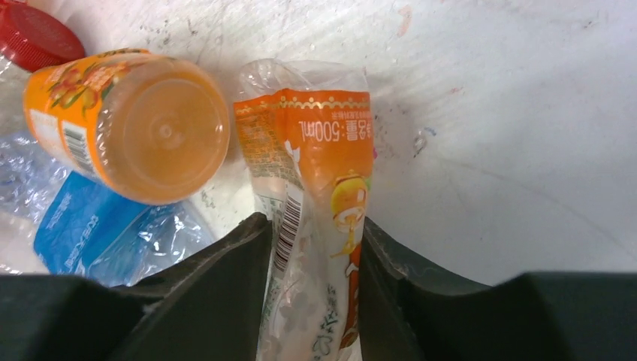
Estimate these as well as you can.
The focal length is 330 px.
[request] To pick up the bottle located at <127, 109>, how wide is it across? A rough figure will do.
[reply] Looks like 5 centimetres.
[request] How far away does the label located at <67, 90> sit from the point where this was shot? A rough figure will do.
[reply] That's 13 centimetres.
